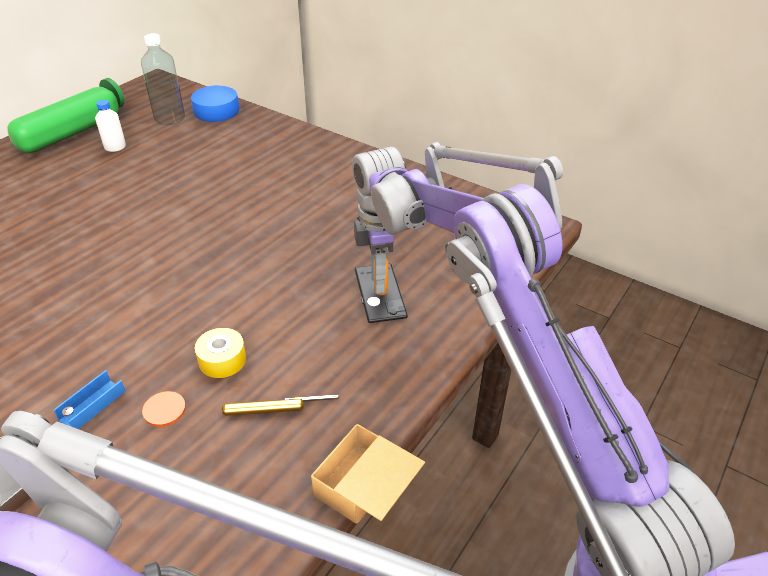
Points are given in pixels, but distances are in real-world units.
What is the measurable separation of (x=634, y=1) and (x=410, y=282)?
1225mm

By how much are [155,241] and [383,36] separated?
1.465 meters

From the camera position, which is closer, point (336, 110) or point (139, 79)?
point (139, 79)

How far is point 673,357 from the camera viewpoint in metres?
2.197

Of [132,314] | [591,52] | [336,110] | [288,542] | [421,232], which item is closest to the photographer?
[288,542]

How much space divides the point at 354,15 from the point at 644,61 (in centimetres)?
107.8

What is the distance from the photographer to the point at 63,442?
0.330 m

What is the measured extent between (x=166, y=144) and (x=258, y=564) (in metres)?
1.144

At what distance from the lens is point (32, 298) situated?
50.48 inches

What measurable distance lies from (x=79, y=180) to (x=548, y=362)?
128.1 cm

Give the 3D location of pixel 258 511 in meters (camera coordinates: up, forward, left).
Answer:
(-0.106, 0.325, 0.060)

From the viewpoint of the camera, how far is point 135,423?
3.513 ft

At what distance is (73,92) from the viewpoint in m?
1.990

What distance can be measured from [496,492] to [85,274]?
116.4cm

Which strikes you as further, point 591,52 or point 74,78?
point 591,52

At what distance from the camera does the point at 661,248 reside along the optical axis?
234.8cm

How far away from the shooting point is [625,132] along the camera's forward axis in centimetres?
219.1

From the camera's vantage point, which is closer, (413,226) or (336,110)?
(413,226)

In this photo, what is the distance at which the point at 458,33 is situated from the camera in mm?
2338

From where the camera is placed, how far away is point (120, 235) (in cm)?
142.8

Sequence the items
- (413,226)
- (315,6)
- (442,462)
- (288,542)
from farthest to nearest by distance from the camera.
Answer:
(315,6) > (442,462) > (413,226) > (288,542)

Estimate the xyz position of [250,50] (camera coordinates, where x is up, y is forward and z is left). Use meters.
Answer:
(0.877, 2.521, 0.493)

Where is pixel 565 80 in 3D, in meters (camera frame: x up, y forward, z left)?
(0.671, 2.210, -0.587)
